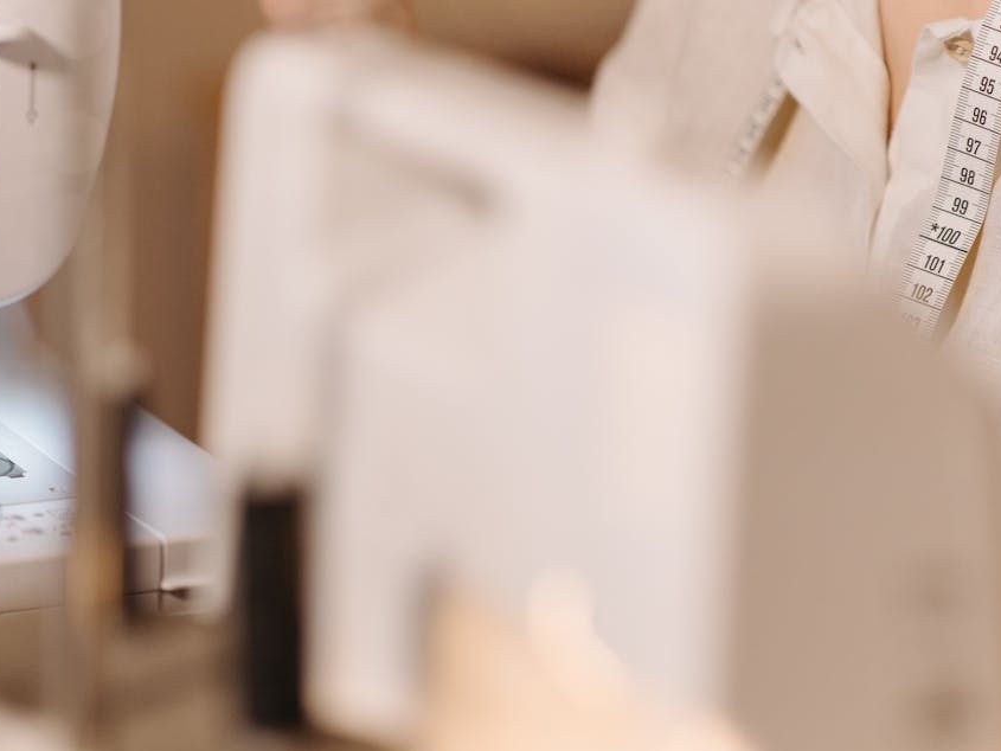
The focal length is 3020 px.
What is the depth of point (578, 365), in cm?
48.8
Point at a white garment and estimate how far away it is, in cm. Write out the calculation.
Position in the image: (921, 142)
Edges: (887, 288), (955, 19)
Apparent span = √((955 − 887)² + (288 − 19)²) = 277 px
Real span ≈ 9.0 cm
Depth = focal length × real span / apparent span = 3020 × 9.0 / 277 = 98.1 cm
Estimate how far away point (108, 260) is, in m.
0.502
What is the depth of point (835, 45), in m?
1.004
